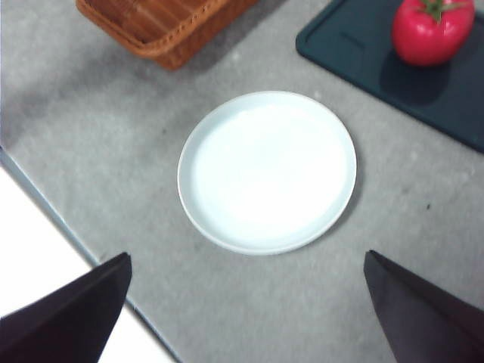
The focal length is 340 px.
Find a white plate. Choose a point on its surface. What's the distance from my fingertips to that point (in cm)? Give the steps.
Where the fingertips would meet: at (250, 262), depth: about 12.3 cm
White plate: at (268, 164), depth: about 37.0 cm
Forward = object depth - fingertip depth = 37.0 - 12.3 = 24.7 cm
Right of the fingertips: about 2.1 cm
Down from the fingertips: about -4.7 cm
Total distance = sqrt(forward^2 + right^2 + down^2) = sqrt(24.7^2 + 2.1^2 + (-4.7)^2) = 25.2 cm
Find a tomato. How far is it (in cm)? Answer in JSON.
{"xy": [431, 29], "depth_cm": 33.5}
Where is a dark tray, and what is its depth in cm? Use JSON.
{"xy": [346, 39], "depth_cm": 42.3}
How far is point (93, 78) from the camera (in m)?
0.480
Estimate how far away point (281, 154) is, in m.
0.372
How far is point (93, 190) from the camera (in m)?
0.400
